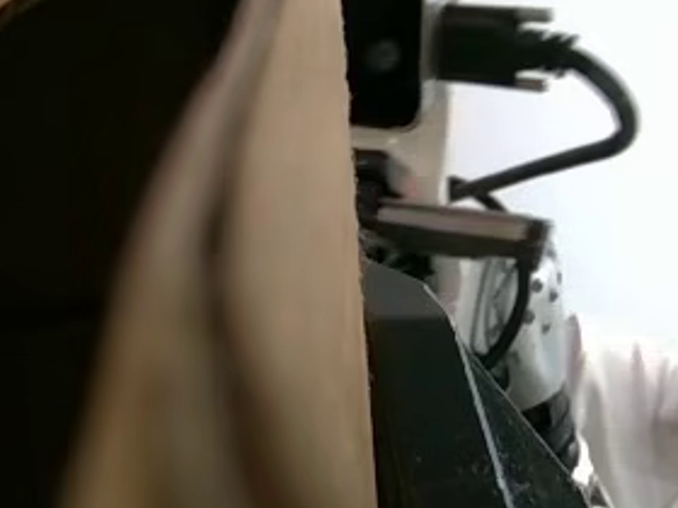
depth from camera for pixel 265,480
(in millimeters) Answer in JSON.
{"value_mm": 56}
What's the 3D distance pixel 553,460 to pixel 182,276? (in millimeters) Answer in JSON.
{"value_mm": 31}
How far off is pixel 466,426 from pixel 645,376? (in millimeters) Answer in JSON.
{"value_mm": 1023}
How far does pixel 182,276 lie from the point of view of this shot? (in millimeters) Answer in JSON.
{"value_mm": 62}
